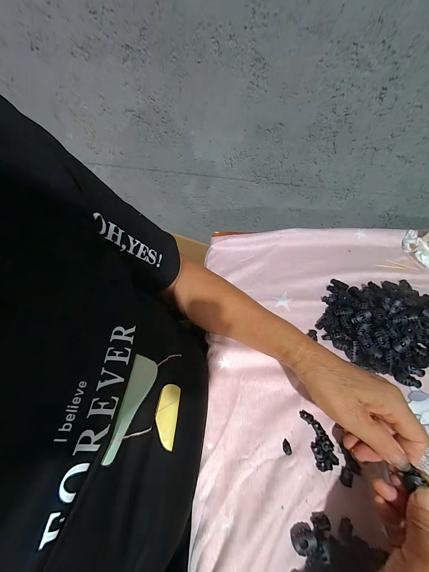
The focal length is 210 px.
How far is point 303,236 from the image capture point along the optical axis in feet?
1.50

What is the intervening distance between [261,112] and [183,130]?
0.23 meters

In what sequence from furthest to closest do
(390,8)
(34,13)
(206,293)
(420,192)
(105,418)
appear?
(420,192), (34,13), (390,8), (206,293), (105,418)

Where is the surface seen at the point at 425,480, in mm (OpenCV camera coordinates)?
(184, 170, 187)

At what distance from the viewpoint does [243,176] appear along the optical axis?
71.8 centimetres

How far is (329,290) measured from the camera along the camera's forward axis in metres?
0.39

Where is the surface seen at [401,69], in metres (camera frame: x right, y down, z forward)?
(0.425, -0.493, 0.486)

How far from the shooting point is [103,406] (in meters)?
0.16

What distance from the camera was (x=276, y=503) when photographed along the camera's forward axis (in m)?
0.22

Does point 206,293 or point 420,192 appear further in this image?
point 420,192

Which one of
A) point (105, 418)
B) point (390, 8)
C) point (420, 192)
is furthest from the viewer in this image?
point (420, 192)

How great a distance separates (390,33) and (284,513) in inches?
33.73

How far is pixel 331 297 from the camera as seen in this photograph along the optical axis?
370 millimetres

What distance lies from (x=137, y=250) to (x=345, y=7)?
27.00 inches

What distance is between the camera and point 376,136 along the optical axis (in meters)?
0.58

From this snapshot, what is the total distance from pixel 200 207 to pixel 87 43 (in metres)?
0.49

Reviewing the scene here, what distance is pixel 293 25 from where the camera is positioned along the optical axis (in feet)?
1.51

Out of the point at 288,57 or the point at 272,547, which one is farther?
the point at 288,57

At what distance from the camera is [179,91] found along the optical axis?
1.891 ft

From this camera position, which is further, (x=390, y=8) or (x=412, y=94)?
(x=412, y=94)

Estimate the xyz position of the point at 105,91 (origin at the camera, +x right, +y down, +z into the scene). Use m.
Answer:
(-0.302, -0.537, 0.589)

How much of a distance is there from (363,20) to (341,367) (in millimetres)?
691

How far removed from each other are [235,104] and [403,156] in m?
0.50
